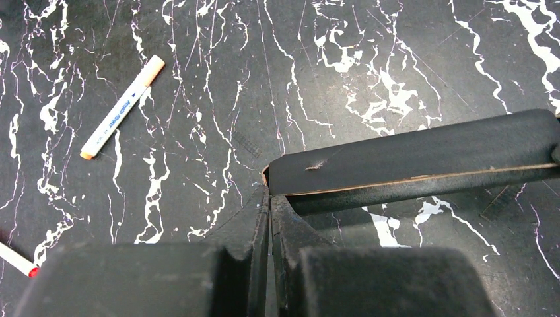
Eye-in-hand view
pixel (410, 49) depth = 218 millimeters
depth to pixel (457, 59) = 207 millimeters
depth reading for pixel (96, 61) = 306 millimeters
Euclidean pixel (135, 207)–pixel (384, 105) = 232 millimeters
